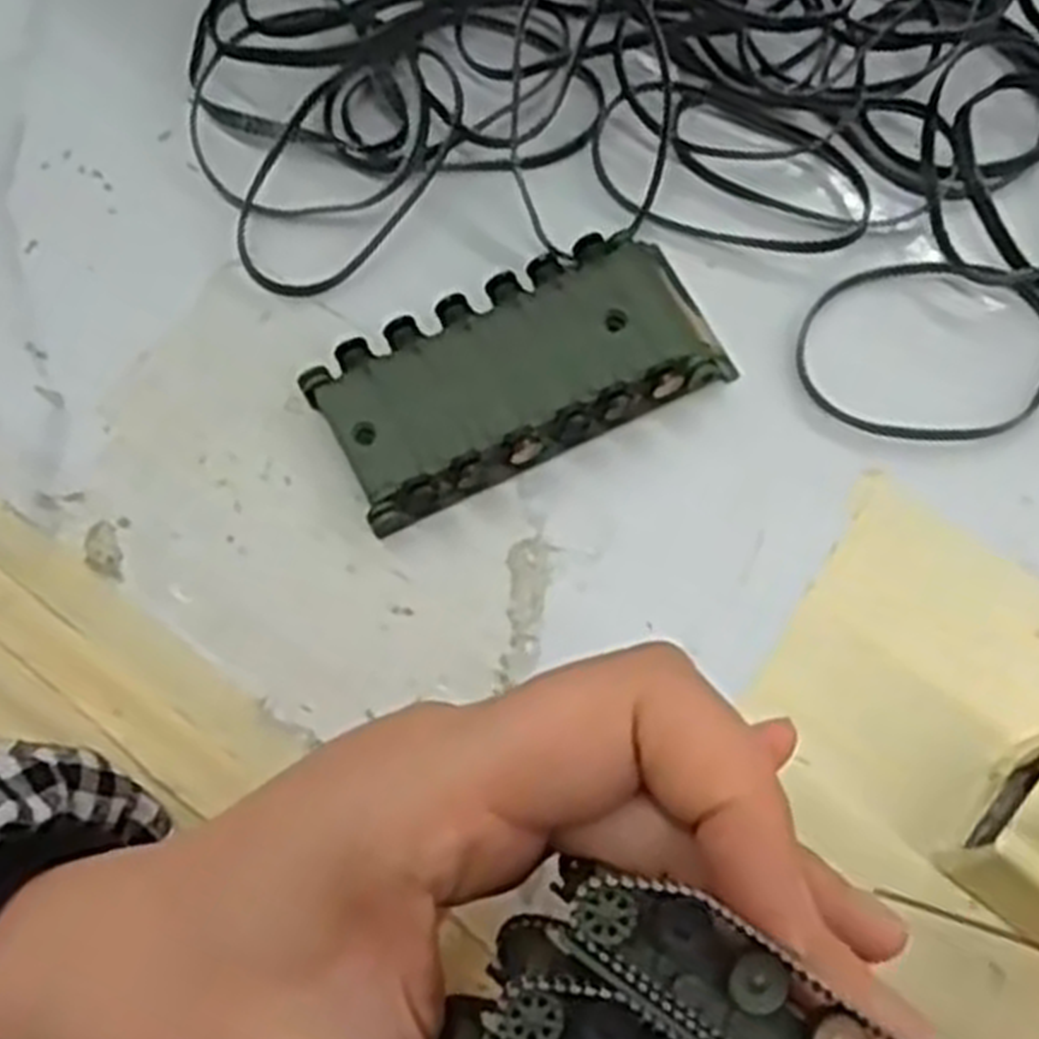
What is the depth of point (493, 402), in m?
0.29
